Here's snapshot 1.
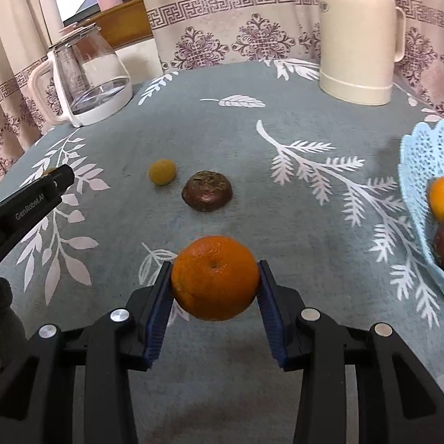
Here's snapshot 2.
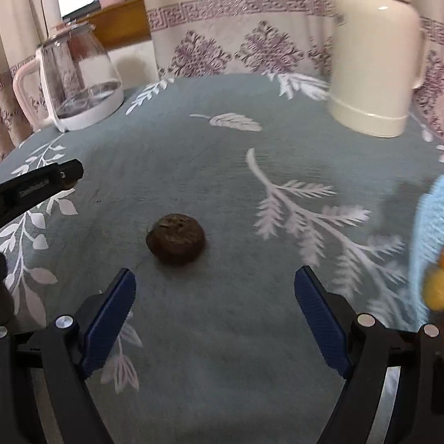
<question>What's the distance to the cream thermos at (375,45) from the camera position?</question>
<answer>7.8in.</answer>
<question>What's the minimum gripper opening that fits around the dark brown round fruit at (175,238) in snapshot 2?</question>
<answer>1.5in.</answer>
